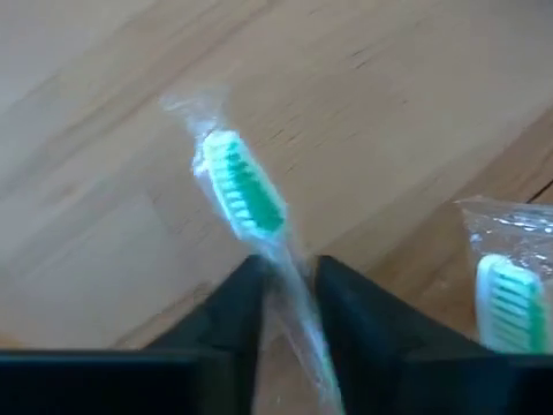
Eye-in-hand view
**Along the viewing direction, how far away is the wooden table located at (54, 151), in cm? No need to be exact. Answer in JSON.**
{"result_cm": 9}

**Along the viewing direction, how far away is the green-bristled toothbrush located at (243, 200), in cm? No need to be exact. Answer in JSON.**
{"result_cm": 9}

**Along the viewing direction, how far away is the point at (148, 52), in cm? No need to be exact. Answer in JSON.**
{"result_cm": 9}

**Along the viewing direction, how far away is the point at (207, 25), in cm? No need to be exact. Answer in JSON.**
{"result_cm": 9}

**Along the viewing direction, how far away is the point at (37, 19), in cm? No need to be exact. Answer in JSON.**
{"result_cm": 9}

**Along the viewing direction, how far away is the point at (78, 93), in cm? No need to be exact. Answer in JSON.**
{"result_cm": 9}

